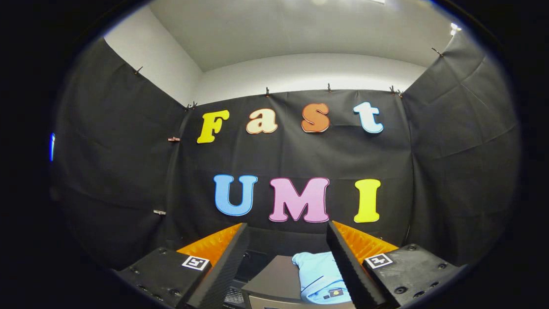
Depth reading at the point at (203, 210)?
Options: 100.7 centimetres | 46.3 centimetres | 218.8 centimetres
100.7 centimetres
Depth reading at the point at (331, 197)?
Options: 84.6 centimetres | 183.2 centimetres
84.6 centimetres
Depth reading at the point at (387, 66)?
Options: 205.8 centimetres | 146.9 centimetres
146.9 centimetres
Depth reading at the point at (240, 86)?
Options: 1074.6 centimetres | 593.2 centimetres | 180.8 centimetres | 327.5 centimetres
180.8 centimetres
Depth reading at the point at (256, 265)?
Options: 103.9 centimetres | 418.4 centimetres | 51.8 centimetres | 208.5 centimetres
51.8 centimetres
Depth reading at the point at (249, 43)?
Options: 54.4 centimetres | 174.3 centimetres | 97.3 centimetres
174.3 centimetres
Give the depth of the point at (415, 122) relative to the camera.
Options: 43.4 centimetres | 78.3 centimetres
78.3 centimetres
